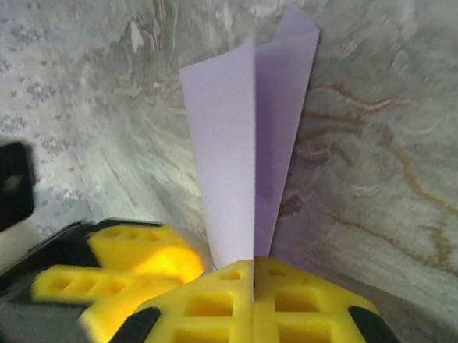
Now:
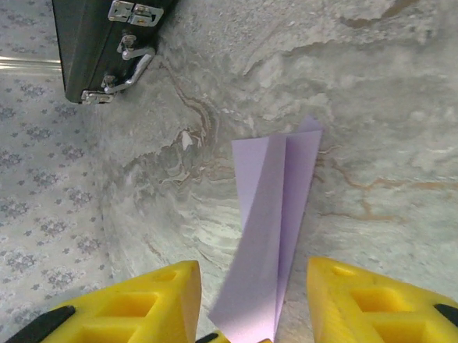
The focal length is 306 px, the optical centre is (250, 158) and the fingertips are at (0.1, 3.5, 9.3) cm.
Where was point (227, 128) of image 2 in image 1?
[189, 25]
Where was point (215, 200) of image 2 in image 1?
[173, 136]
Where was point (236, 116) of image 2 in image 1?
[203, 3]
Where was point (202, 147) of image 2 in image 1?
[155, 52]
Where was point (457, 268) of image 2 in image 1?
out of view
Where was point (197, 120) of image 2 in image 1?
[147, 4]
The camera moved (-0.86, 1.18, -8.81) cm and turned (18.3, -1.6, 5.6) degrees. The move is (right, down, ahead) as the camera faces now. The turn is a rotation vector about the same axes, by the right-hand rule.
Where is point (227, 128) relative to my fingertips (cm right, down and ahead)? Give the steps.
In image 1: (189, 25)
Lens distortion: small
Corrected for the turn = (189, 25) rotated by (-18.3, 1.6, -5.6) degrees = (195, 136)
Shift in x = 195 − 227 = -32 px
Pixels from centre = 195 − 250 = -55 px
Depth = (focal length × move right − pixels from centre × move ahead) ÷ shift = (306 × (-0.86) − (-55) × (-8.81)) ÷ (-32) = (-263.16 − 484.55) ÷ (-32) = -747.71 ÷ (-32) = 23.4 cm
Right of the camera = (x − centre x) × depth ÷ focal length = (227 − 250) × 23.4 ÷ 306 = -1.8 cm
Down from the camera = (y − centre y) × depth ÷ focal length = (128 − 158) × 23.4 ÷ 306 = -2.3 cm
From the fingertips = (right, down, depth) − fingertips = (-1.8, -2.3, 23.4) − (0.1, 3.5, 9.3) = (-1.9, -5.8, 14.1) cm
Is that point where the fingertips would close? no
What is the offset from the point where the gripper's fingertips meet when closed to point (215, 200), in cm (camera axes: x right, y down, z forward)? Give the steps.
In image 1: (173, 136)
Lens distortion: small
Corrected for the turn = (173, 136) rotated by (-18.3, 1.6, -5.6) degrees = (183, 243)
Shift in y = 243 − 200 = 43 px
Pixels from centre = 243 − 158 = 85 px
Depth = (focal length × move down − pixels from centre × move ahead) ÷ shift = (306 × 1.18 − 85 × (-8.81)) ÷ 43 = (361.08 − (-748.85)) ÷ 43 = 1109.93 ÷ 43 = 25.8 cm
Right of the camera = (x − centre x) × depth ÷ focal length = (215 − 250) × 25.8 ÷ 306 = -3.0 cm
Down from the camera = (y − centre y) × depth ÷ focal length = (200 − 158) × 25.8 ÷ 306 = 3.5 cm
From the fingertips = (right, down, depth) − fingertips = (-3.0, 3.5, 25.8) − (0.1, 3.5, 9.3) = (-3.1, 0.0, 16.5) cm
Is that point where the fingertips would close? no
